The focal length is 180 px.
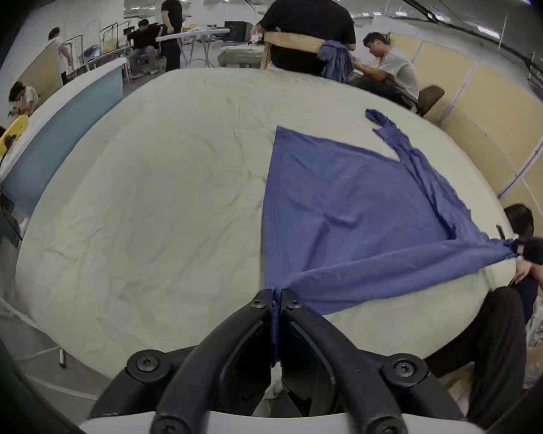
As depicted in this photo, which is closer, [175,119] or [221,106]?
[175,119]

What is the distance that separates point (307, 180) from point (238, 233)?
0.150 metres

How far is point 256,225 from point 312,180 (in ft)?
0.432

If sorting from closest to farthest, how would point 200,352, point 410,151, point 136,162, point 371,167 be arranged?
point 200,352, point 136,162, point 371,167, point 410,151

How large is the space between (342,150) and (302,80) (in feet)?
1.885

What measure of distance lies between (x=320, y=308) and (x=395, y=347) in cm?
13.4

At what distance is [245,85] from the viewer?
21.76 inches

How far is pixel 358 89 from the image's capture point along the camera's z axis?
803mm

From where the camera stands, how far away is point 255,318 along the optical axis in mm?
78

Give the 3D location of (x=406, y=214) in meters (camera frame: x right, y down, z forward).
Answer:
(0.262, -0.002, 0.291)

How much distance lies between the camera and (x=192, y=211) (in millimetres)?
247

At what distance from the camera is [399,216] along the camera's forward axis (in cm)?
28.5

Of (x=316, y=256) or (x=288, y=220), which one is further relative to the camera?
(x=288, y=220)

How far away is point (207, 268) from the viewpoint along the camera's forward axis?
0.207 metres

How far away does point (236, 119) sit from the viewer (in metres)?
0.394

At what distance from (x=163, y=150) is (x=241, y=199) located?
0.209m

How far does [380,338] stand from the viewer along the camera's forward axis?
0.174 meters

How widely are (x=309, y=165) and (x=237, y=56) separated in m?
1.888

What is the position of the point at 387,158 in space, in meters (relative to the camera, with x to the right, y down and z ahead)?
(0.299, -0.151, 0.391)

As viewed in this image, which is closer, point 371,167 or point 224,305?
point 224,305

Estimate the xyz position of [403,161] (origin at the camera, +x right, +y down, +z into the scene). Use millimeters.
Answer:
(361, -152, 396)

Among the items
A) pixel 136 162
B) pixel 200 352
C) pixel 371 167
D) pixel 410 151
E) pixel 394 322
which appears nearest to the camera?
pixel 200 352

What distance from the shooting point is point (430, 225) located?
0.282m
